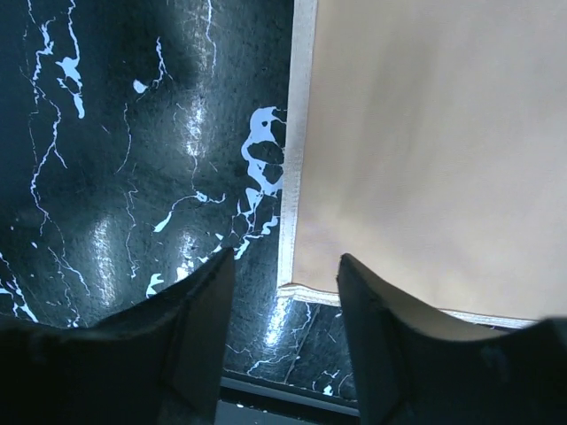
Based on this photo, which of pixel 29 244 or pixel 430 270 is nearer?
pixel 430 270

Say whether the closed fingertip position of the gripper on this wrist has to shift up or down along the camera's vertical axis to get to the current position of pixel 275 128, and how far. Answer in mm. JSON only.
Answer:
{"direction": "up", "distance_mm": 58}

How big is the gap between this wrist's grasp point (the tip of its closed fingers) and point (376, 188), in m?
0.056

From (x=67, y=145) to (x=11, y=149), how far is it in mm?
33

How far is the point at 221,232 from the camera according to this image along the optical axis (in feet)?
0.620

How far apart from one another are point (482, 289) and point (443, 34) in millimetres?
134

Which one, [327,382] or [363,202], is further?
[327,382]

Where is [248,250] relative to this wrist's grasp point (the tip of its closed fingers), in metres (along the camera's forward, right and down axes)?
(0.045, -0.020, -0.001)

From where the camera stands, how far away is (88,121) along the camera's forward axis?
0.162 m

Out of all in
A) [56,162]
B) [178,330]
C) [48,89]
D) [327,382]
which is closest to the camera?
[178,330]

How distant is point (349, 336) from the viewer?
4.70 inches

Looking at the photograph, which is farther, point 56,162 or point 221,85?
point 56,162

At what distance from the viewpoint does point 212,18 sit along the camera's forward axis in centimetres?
13.2

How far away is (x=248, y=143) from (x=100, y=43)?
0.073 m

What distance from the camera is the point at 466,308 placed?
0.647 ft

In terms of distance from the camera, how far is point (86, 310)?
242 mm

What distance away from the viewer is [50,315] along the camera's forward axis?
0.823 feet

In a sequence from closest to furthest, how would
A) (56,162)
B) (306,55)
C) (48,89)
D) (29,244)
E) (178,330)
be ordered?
(178,330), (306,55), (48,89), (56,162), (29,244)

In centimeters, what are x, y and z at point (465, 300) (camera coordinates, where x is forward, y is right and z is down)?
(19.4, 10.0, 4.7)

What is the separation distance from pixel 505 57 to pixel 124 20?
0.481ft

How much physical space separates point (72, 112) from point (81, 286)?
0.403 feet

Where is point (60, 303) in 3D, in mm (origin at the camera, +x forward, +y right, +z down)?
(241, -159, 61)

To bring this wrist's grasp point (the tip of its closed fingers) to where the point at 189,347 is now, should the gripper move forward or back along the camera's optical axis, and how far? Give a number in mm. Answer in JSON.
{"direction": "back", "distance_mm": 68}

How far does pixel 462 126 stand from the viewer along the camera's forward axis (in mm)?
142

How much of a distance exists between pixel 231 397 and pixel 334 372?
0.096 metres

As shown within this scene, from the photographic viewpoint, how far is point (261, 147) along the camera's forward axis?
6.27 inches

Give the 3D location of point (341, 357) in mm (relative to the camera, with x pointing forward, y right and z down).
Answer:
(236, 37, 96)
